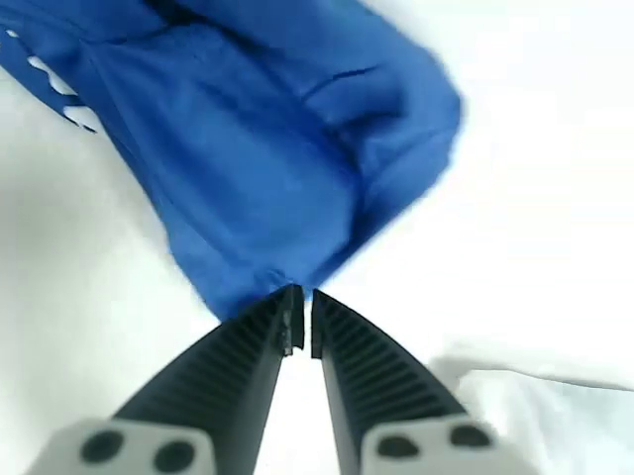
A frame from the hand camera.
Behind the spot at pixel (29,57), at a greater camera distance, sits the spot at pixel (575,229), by 2.3 inches.
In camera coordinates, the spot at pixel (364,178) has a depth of 8.5 inches.
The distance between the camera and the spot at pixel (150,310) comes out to 9.4 inches.
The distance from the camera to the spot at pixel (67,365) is 9.6 inches.
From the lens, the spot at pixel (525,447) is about 8.9 inches away.
